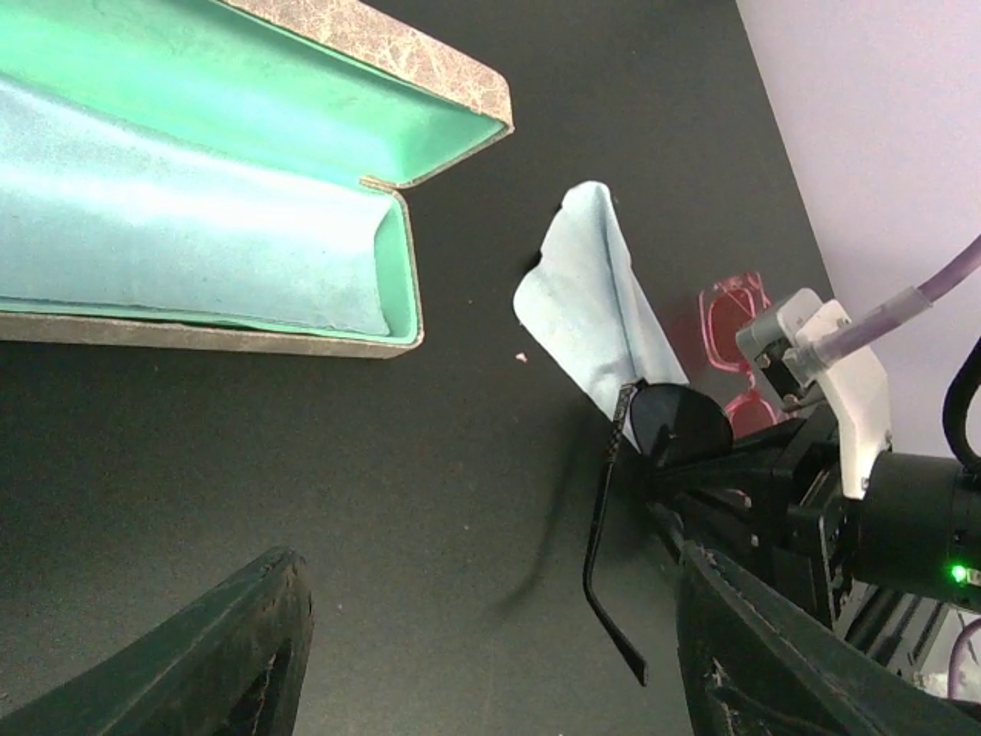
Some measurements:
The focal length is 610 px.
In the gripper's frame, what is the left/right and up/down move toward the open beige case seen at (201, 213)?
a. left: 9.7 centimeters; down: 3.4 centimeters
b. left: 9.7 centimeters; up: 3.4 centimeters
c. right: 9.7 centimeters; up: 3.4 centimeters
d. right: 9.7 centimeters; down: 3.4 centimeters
b
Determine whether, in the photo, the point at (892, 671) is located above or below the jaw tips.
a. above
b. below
b
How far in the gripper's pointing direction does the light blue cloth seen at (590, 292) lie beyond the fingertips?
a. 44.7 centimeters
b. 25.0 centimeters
b
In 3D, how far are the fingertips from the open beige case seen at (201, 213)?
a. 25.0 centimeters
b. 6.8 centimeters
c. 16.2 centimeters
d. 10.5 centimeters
c
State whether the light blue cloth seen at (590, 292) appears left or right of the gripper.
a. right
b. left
a
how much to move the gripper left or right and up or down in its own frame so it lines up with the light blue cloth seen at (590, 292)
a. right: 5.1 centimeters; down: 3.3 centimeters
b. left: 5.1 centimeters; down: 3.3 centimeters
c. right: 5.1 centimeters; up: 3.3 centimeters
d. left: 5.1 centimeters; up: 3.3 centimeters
a
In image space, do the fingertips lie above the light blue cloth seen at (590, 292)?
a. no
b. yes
a
